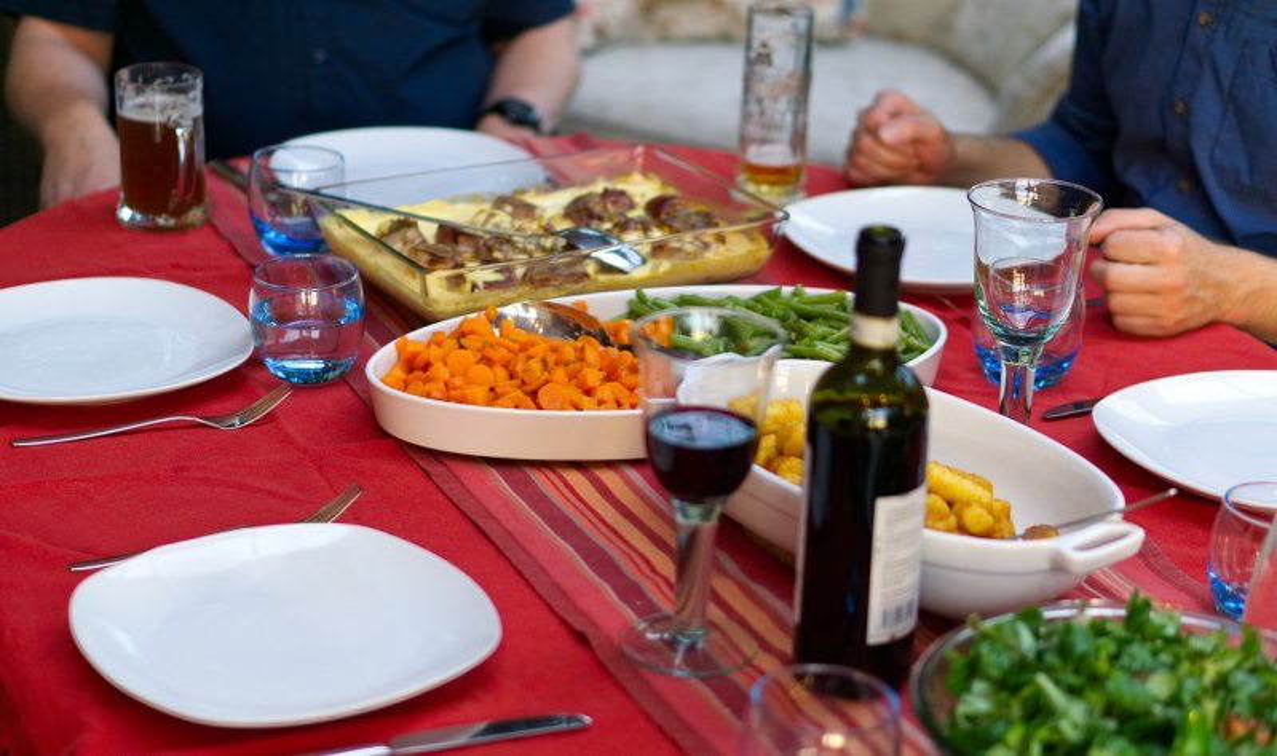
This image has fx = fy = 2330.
less depth (the dark green wine bottle at pixel (864, 485) vs the white oval bowl at pixel (556, 423)) ... the dark green wine bottle
the glass casserole dish at pixel (537, 227) longest visible dimension ... 0.40 meters
the dark green wine bottle at pixel (864, 485) to the glass casserole dish at pixel (537, 227) straight line ... 0.78 meters
the dark green wine bottle at pixel (864, 485) real width ... 0.07 meters
the wine glass at pixel (698, 464) depth from viewpoint ... 1.37 meters
